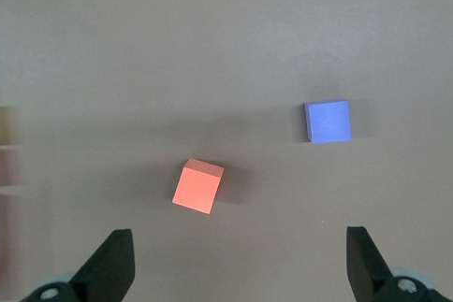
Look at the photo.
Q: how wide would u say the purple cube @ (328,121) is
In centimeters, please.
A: Just about 6.5 cm.
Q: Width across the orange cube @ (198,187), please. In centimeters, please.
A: Close to 6.0 cm.
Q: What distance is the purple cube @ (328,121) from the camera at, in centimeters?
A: 54.0 cm, roughly.
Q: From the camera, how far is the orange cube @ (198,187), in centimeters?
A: About 54.8 cm from the camera.
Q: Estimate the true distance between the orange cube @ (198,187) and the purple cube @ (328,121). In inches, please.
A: They're about 8.7 in apart.
